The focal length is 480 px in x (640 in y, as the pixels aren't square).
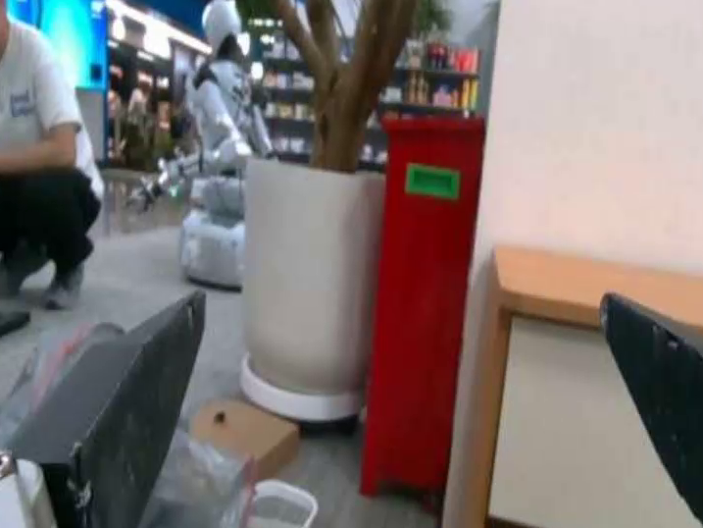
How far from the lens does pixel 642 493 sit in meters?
0.402

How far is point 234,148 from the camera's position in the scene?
6.956 ft

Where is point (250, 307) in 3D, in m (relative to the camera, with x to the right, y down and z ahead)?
(-0.238, 0.078, 1.125)

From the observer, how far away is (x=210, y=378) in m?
1.375

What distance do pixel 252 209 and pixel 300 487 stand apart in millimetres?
470

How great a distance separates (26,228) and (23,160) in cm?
18.6

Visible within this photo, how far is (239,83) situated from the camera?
7.702 feet

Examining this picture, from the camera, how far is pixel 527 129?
70.4 centimetres

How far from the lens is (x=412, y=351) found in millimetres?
915

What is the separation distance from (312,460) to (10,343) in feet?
3.291

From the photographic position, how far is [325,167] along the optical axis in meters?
1.130

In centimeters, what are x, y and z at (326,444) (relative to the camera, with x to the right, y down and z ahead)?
(-6.2, 32.0, 112.1)

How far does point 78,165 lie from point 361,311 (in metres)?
1.283

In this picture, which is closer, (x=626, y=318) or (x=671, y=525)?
(x=626, y=318)

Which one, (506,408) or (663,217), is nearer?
(506,408)

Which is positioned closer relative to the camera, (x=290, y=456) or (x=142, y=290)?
(x=290, y=456)

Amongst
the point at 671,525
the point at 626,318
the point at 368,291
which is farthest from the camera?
the point at 368,291

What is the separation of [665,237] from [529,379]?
0.400 metres

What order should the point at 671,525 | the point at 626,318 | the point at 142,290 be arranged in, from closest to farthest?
the point at 626,318 → the point at 671,525 → the point at 142,290

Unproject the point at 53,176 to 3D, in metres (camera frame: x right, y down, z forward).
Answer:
(-1.003, -0.219, 1.628)

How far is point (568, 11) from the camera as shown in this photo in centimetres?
67.7

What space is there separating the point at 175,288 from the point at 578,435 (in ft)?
6.683

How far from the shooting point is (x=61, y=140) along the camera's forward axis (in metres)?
1.625
